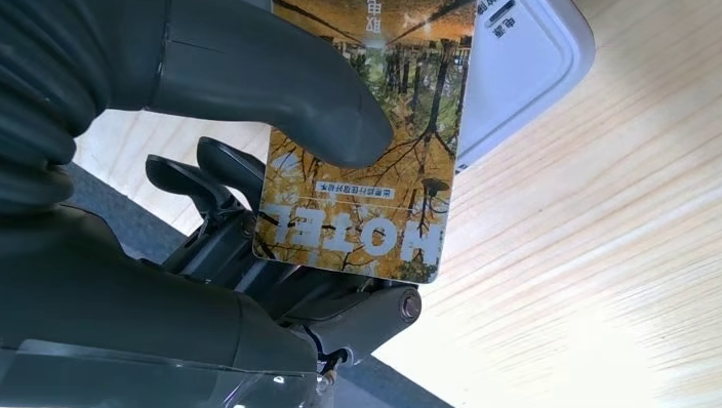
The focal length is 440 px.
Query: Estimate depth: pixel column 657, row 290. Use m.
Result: 0.205 m.
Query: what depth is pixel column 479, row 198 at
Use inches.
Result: 7.4 in.
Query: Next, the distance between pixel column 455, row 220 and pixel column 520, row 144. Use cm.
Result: 4.6 cm.
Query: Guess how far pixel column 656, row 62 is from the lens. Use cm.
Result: 14.3 cm.
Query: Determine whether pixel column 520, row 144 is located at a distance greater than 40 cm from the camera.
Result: Nope.
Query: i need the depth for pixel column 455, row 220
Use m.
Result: 0.196 m.
